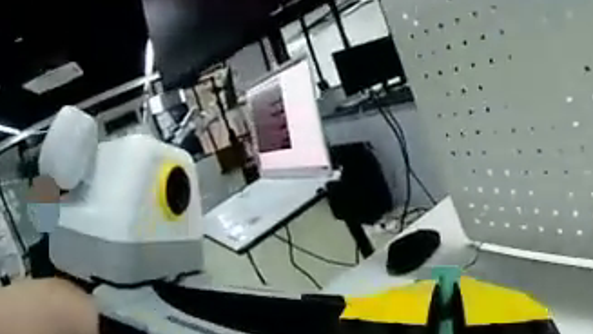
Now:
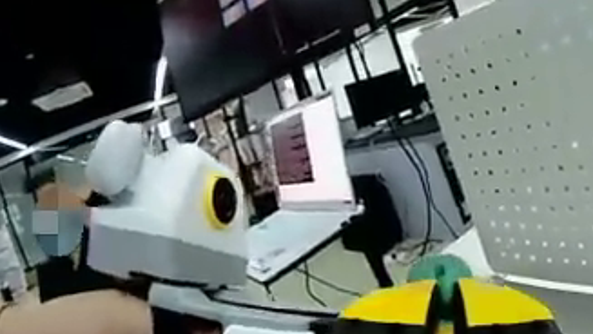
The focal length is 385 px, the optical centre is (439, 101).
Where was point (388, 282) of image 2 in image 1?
[370, 251]
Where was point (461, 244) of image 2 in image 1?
[437, 212]
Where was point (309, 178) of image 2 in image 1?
[286, 145]
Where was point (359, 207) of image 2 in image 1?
[336, 174]
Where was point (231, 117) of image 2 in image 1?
[220, 88]
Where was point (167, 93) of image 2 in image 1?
[156, 67]
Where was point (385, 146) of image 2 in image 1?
[371, 113]
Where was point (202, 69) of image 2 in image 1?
[180, 40]
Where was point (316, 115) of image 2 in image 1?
[293, 80]
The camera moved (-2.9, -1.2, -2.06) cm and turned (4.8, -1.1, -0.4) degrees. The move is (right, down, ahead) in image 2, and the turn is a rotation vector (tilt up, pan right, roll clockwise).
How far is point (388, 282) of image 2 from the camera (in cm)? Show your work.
In image 1: (370, 251)
Lens distortion: too large to triangulate
Estimated depth ≈ 89.0 cm
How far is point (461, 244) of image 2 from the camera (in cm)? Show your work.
In image 1: (437, 212)
Lens distortion: too large to triangulate
Estimated depth ≈ 70.1 cm
